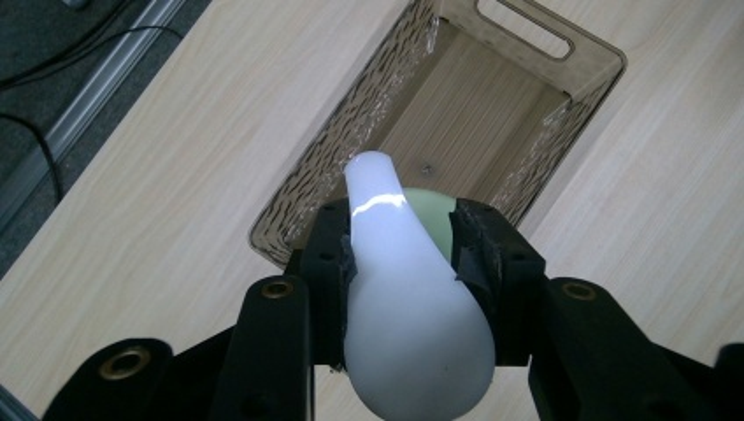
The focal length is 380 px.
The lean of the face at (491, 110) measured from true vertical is 89°.
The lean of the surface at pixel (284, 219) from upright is 1°.
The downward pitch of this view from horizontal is 84°.
